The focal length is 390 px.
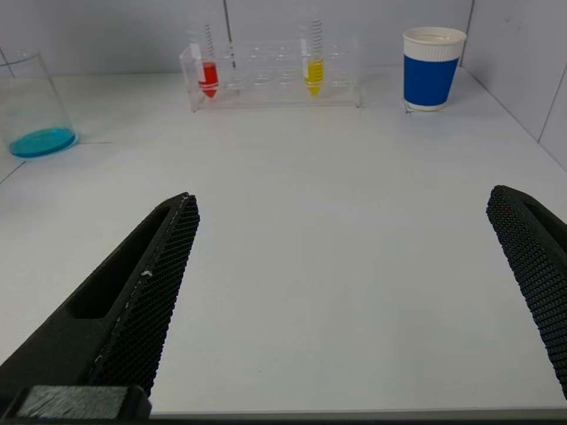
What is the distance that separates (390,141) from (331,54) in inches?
7.81

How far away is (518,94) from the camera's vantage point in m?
0.464

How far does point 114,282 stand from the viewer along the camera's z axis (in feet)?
0.312

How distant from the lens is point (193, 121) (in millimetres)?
529

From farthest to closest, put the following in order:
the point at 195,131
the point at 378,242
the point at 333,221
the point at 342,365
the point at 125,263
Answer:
1. the point at 195,131
2. the point at 333,221
3. the point at 378,242
4. the point at 342,365
5. the point at 125,263

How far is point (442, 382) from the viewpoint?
0.214m

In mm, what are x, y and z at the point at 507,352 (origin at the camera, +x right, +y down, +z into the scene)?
(138, 87, 225)

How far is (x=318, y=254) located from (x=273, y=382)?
0.112m

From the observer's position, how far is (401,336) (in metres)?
0.242

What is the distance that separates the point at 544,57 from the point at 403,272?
1.058 feet

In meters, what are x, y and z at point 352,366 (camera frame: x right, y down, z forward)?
(0.042, 0.093, 0.228)

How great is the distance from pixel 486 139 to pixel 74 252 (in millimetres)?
445

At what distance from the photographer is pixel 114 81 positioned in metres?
0.680

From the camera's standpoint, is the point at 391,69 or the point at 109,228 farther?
the point at 391,69

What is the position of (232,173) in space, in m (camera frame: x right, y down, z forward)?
(-0.053, -0.041, 0.415)

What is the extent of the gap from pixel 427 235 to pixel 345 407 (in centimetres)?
16.5

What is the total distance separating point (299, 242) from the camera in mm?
322

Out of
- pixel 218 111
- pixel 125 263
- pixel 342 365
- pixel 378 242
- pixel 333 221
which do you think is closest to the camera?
pixel 125 263

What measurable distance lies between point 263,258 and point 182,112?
1.083ft

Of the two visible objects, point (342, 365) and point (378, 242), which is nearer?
point (342, 365)

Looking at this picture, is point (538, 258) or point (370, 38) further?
point (370, 38)

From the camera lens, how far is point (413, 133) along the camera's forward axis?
461 mm

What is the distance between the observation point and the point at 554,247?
0.088 metres
